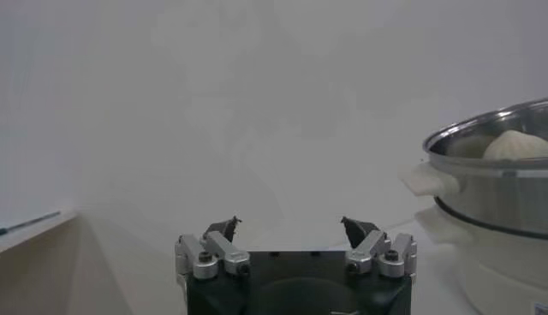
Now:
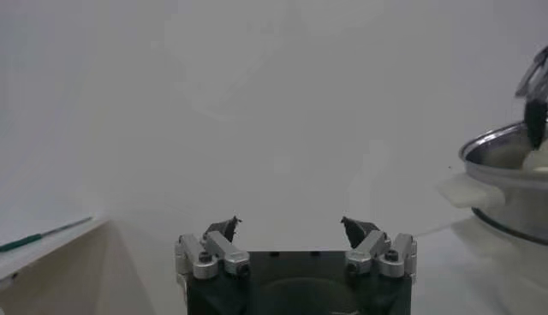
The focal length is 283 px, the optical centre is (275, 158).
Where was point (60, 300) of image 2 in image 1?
[27, 298]
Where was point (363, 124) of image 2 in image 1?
[337, 117]
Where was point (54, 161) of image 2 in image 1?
[19, 153]
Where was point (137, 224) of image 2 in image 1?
[109, 218]
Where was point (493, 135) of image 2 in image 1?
[456, 128]
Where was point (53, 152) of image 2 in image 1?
[18, 144]
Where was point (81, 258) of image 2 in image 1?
[50, 253]
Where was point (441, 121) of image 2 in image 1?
[412, 115]
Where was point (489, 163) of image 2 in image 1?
[451, 154]
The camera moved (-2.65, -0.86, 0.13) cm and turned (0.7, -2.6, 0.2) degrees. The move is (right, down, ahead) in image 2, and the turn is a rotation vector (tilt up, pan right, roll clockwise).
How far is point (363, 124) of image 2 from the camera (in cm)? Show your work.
Same point in image 1: (337, 117)
Lens distortion: small
Without the rotation = (337, 117) rotated by (-0.7, 2.6, -0.2) degrees = (350, 120)
Parallax in x = 350 - 363 = -13 px
Pixels from centre = 350 - 275 = 75 px
Depth = (focal length * move right - pixels from centre * move ahead) / parallax = (283 * (-2.65) - 75 * 0.13) / (-13) = (-749.95 - 9.75) / (-13) = -759.7 / (-13) = 58.4 cm
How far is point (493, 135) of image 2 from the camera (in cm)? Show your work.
Same point in image 1: (456, 128)
Lens distortion: small
Without the rotation = (456, 128) rotated by (-0.7, 2.6, -0.2) degrees = (474, 130)
Parallax in x = 474 - 493 = -19 px
Pixels from centre = 474 - 275 = 199 px
Depth = (focal length * move right - pixels from centre * move ahead) / parallax = (283 * (-2.65) - 199 * 0.13) / (-19) = (-749.95 - 25.87) / (-19) = -775.82 / (-19) = 40.8 cm
